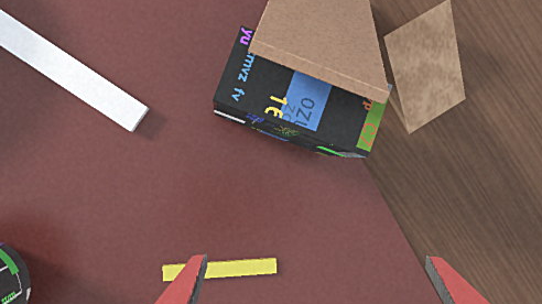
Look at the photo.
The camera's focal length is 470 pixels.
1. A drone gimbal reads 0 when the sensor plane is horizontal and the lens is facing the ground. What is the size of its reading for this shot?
6°
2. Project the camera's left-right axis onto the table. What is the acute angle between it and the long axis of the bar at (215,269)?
2°
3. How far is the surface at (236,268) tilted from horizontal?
1°
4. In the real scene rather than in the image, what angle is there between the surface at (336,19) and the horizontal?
54°
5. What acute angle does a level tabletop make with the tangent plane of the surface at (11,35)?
0°
